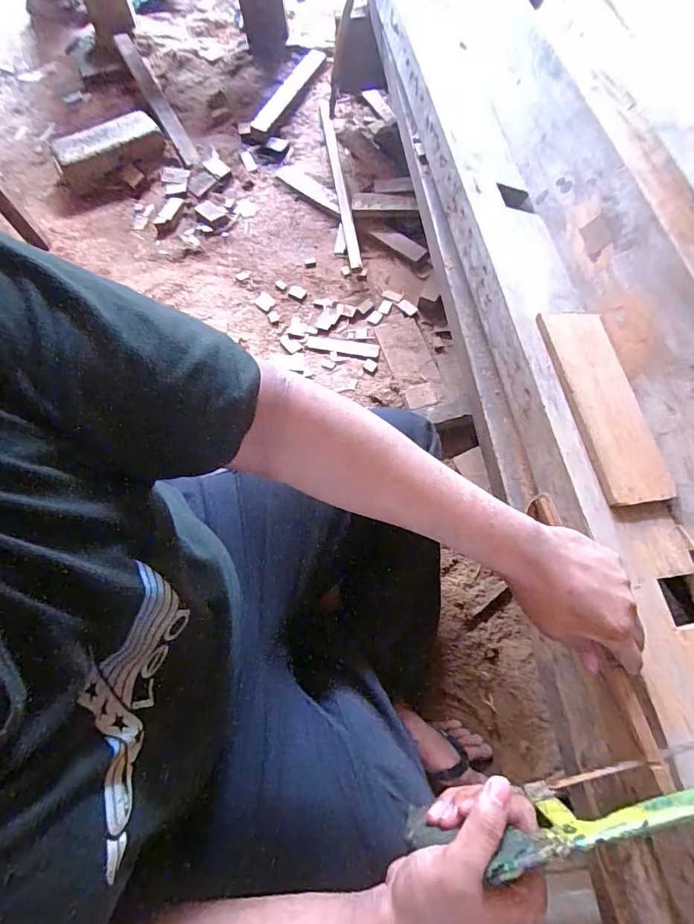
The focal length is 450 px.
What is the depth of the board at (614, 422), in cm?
53.9
